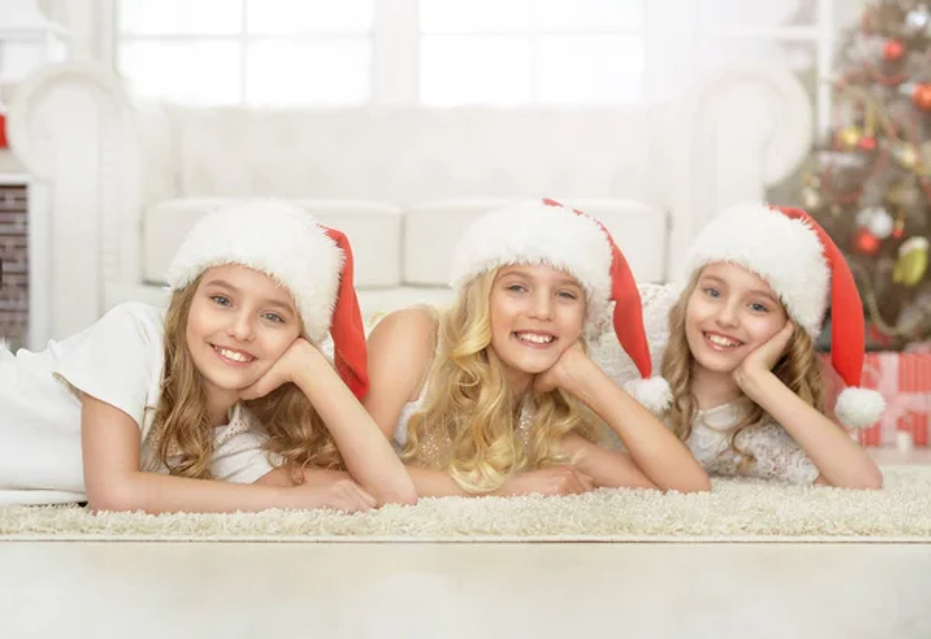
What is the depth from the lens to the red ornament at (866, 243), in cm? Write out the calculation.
Edges: (866, 228), (866, 255)
True span parallel to the image plane ≈ 7.8 cm
Apparent span = 255 - 228 = 27 px
Focal length ≈ 1040 px
Depth = focal length · true span / apparent span = 1040 · 7.8 / 27 = 300.4 cm
